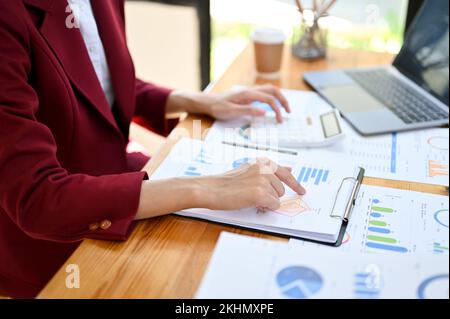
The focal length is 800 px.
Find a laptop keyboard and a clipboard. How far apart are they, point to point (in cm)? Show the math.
Laptop keyboard: pixel (398, 96), depth: about 159.7 cm
Clipboard: pixel (333, 213), depth: about 121.7 cm
Difference across the image: about 27.5 cm
Depth difference = 159.7 - 121.7 = 38.0 cm
Straight-line distance = sqrt(difference across the image^2 + depth difference^2) = sqrt(27.5^2 + 38.0^2) = 46.9 cm
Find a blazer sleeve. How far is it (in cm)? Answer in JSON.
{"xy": [152, 106], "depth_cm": 166.2}
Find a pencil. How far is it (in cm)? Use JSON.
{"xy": [260, 148], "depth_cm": 140.9}
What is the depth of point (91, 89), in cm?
138.2
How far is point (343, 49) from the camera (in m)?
1.88
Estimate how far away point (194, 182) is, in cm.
123.6
